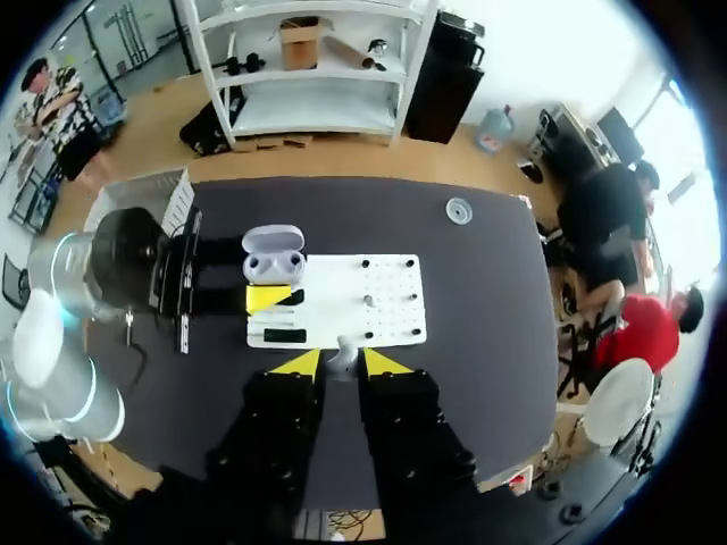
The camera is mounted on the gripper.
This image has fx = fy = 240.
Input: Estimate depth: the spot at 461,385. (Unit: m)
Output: 0.360m
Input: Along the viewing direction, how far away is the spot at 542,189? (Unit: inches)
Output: 62.8in
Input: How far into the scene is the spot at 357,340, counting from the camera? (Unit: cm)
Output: 37.2cm
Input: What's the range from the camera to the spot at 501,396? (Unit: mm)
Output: 352mm
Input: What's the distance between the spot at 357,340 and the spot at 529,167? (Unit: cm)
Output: 229.9cm
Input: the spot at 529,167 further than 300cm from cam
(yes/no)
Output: no
